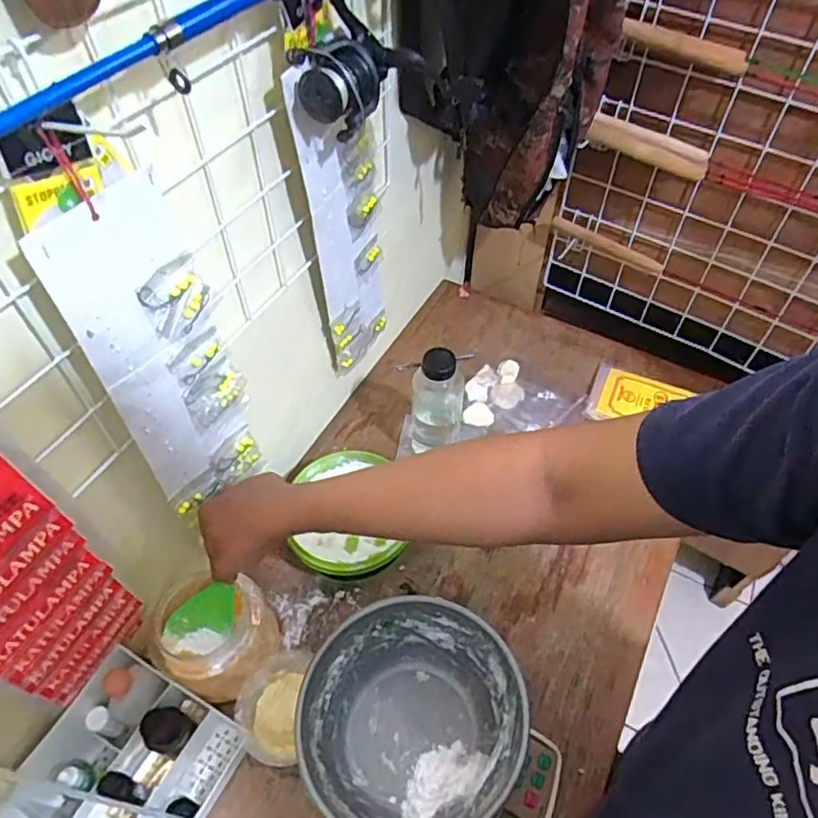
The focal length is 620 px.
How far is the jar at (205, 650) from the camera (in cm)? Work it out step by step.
Edges: (256, 583), (173, 680)
Actual span ≈ 13.4 cm
Span in pixels = sqrt((256 - 173)^2 + (680 - 583)^2) = 128 px
Distance = focal length * actual span / span in pixels = 620 * 13.4 / 128 = 64.9 cm
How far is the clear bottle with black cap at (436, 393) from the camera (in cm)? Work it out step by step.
Edges: (440, 346), (433, 447)
Actual span ≈ 13.0 cm
Span in pixels = sqrt((440 - 433)^2 + (447 - 346)^2) = 101 px
Distance = focal length * actual span / span in pixels = 620 * 13.0 / 101 = 79.8 cm
